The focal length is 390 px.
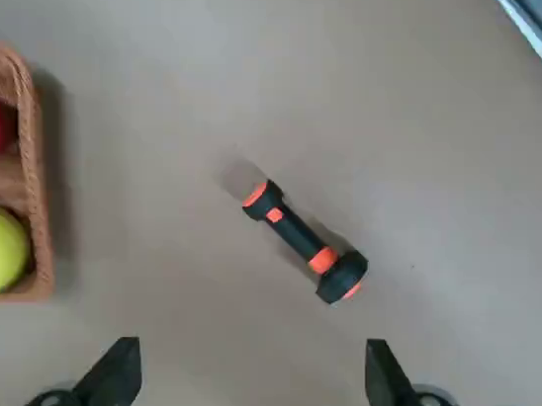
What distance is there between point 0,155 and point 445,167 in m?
0.540

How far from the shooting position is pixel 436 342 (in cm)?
54.1

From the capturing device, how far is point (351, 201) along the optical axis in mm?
502

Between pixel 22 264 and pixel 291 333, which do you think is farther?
pixel 291 333

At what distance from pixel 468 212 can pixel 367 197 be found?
14.0 cm

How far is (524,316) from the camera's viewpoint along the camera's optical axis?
1.746ft

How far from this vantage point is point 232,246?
20.02 inches

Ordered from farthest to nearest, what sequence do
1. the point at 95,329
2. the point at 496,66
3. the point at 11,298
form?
the point at 95,329
the point at 496,66
the point at 11,298

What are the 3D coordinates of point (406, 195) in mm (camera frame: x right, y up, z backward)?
(178, 10, -502)

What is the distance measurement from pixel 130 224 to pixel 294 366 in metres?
0.303

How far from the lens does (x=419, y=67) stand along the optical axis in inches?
18.49

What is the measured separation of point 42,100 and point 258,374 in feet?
1.495

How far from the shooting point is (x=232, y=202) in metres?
0.497

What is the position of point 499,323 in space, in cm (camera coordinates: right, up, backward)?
(32.8, -17.3, -53.4)

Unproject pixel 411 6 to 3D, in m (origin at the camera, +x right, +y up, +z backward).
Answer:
(0.166, 0.231, -0.456)

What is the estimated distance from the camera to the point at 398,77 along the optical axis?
0.471 meters

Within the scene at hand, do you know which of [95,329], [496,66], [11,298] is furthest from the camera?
[95,329]

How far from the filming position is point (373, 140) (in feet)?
1.597

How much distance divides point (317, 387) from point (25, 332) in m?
0.415

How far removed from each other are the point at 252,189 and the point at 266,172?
0.028m

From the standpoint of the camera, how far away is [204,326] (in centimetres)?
52.5

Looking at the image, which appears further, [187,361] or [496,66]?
[187,361]

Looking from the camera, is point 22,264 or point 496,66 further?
point 496,66
